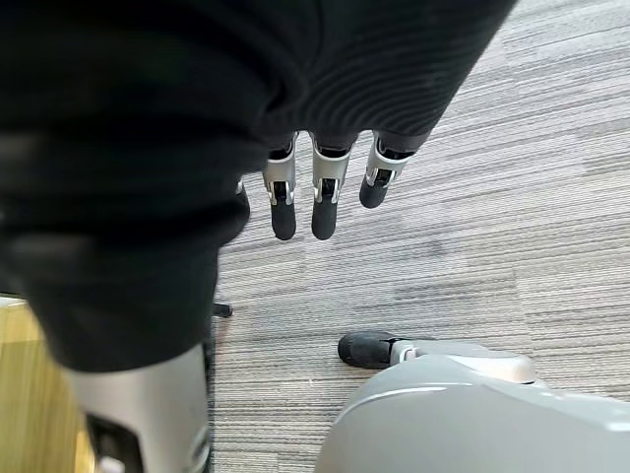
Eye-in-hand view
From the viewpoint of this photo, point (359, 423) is 4 inches away.
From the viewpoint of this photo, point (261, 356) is 21 inches away.
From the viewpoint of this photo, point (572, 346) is 16 inches away.
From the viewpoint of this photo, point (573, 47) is 19 inches away.
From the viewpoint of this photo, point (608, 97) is 18 inches away.
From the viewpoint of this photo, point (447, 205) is 20 inches away.
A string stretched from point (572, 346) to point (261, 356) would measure 19 inches.
